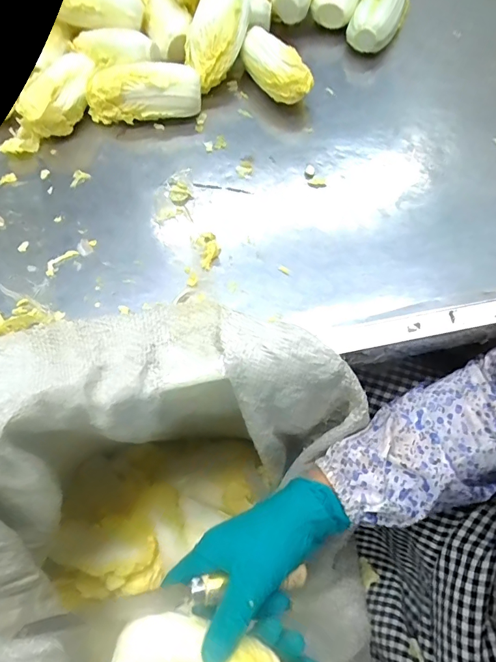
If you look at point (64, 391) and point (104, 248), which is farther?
point (104, 248)

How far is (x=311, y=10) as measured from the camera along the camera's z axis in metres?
0.517

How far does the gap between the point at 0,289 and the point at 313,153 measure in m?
0.323

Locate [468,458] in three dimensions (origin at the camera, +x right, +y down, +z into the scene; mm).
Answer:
(174, 100, 334)

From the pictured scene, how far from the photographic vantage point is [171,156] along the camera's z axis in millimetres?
434

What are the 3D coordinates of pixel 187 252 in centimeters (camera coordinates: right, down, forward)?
(-5.4, -7.1, 38.1)

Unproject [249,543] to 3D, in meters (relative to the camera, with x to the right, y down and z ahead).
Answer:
(0.001, 0.163, 0.324)

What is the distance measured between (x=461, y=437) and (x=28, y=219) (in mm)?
433

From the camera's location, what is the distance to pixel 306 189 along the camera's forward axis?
0.417 metres

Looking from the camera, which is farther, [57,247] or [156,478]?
[156,478]

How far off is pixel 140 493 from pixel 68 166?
1.376 feet

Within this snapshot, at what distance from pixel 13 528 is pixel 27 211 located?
11.69 inches

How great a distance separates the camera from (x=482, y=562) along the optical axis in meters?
0.356

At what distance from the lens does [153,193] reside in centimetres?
41.1

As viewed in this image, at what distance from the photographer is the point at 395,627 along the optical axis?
0.427m

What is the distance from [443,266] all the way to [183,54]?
0.352 meters

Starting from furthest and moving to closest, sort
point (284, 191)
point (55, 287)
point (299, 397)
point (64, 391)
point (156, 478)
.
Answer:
1. point (156, 478)
2. point (284, 191)
3. point (55, 287)
4. point (299, 397)
5. point (64, 391)

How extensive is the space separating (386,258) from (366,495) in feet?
0.671

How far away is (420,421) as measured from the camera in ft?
1.140

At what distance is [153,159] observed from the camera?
435mm

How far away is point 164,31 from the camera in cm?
46.5

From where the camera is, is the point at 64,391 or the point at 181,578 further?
the point at 181,578

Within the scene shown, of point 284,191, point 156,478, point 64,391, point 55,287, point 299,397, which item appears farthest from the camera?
point 156,478
